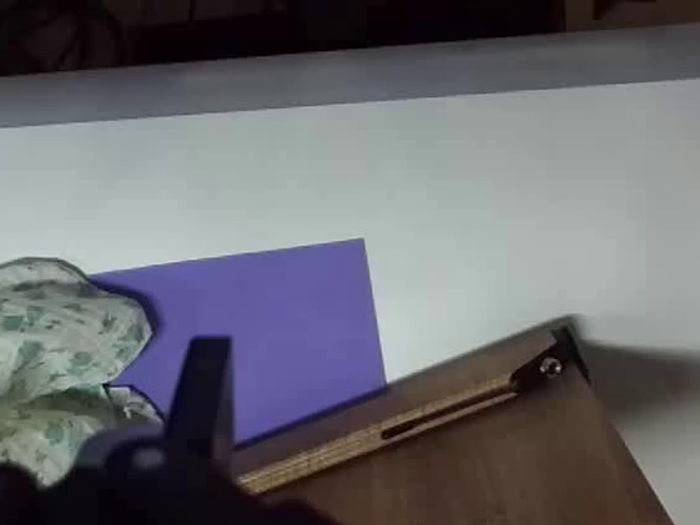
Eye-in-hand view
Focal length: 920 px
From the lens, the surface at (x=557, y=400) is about 527 mm away.
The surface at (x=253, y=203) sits 586 mm from the camera.
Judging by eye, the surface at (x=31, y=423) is 555 mm from the camera.
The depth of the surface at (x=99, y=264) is 595 mm.
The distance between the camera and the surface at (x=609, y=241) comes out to 576 mm.
